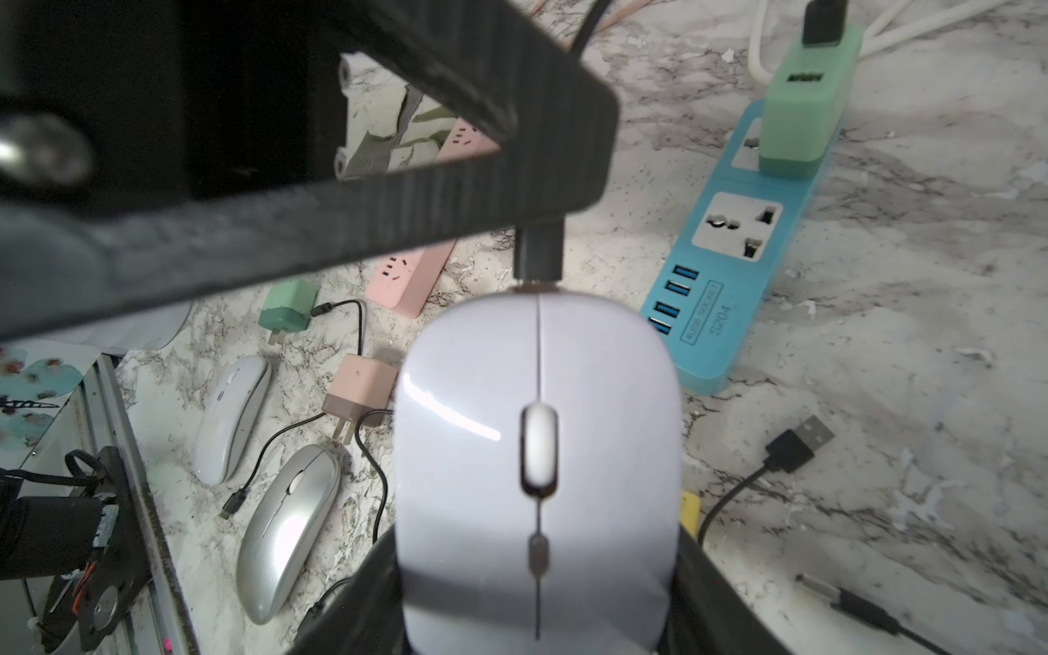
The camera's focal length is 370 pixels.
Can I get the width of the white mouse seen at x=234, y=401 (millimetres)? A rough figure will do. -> 46 mm
